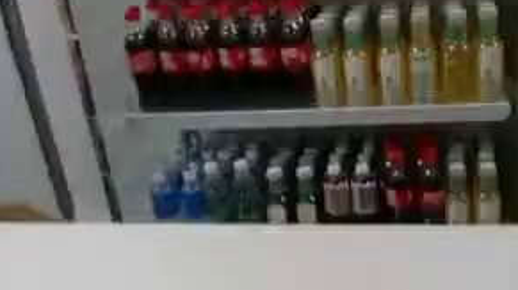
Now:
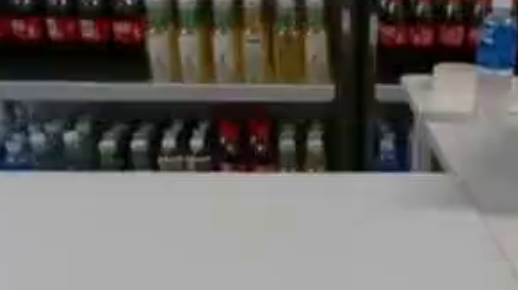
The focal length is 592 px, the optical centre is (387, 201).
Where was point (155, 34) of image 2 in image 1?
[321, 58]
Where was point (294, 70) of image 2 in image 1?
[464, 87]
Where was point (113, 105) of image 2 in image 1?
[281, 132]
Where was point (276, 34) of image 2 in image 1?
[446, 49]
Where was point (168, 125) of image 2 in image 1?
[332, 150]
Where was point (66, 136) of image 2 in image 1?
[236, 163]
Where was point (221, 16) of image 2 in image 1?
[387, 34]
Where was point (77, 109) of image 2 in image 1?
[247, 136]
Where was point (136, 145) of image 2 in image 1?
[301, 171]
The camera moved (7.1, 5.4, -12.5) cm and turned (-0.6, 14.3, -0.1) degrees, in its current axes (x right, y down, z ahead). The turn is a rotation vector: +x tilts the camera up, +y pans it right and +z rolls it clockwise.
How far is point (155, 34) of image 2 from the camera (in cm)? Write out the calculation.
Match in image 1: (321, 58)
Lens distortion: small
With the camera's turn undone = (321, 58) rotated by (0.6, -14.3, 0.1) degrees = (164, 42)
Disparity in x = 164 - 155 = 9 px, too small to triangulate
Depth: about 133.8 cm
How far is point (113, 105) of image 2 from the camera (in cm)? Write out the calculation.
Match in image 1: (281, 132)
Lens distortion: small
With the camera's turn undone = (281, 132) rotated by (0.6, -14.3, 0.1) degrees = (118, 119)
Disparity in y = 119 - 105 = 14 px
Pixels from centre = 119 - 201 = -82 px
Depth = (focal length * move down - pixels from centre * move ahead) / disparity = (592 * 5.4 - (-82) * (-12.5)) / 14 = (3196.8 - 1025) / 14 = 2171.8 / 14 = 155.1 cm
